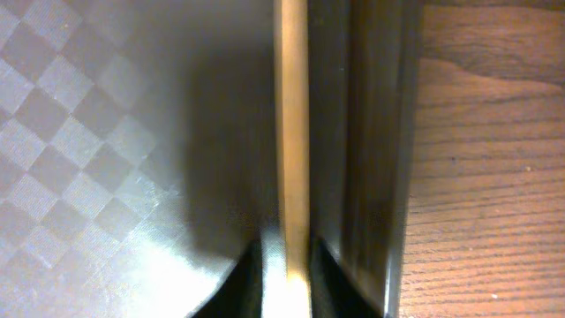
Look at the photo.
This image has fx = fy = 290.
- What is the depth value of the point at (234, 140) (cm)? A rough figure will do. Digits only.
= 9
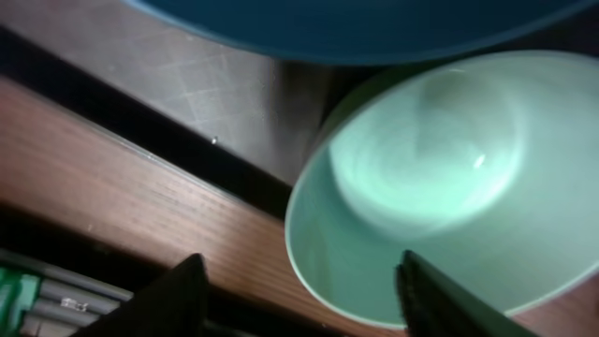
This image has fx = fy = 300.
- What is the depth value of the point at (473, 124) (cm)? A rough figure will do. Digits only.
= 13
